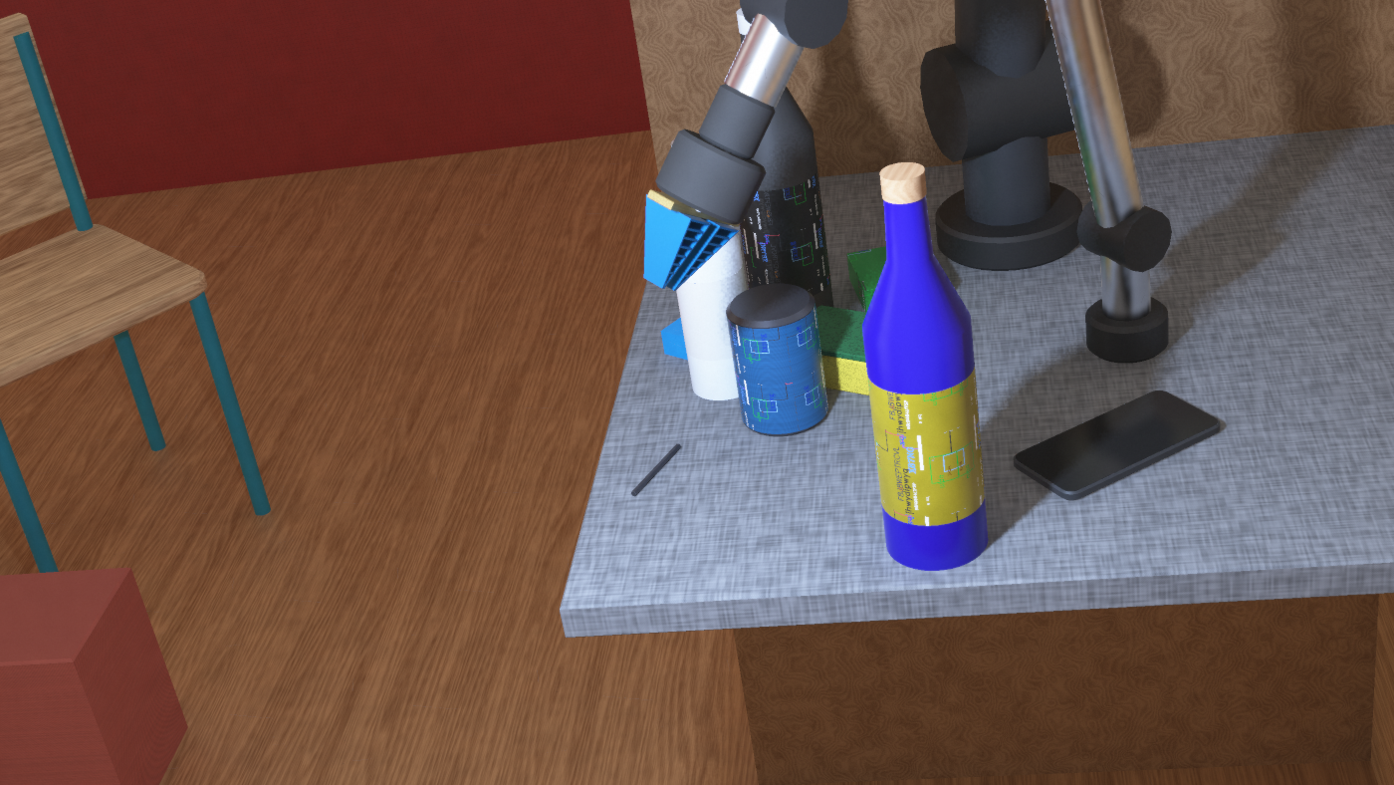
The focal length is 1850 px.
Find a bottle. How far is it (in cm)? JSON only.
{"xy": [923, 392], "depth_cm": 127.6}
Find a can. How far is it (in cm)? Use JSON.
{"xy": [778, 359], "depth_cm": 150.4}
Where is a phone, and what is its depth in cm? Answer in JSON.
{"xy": [1115, 444], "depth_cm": 144.7}
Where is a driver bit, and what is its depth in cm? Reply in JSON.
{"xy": [655, 469], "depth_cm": 151.9}
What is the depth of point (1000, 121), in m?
1.681
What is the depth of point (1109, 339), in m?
1.560
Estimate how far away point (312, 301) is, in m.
3.975
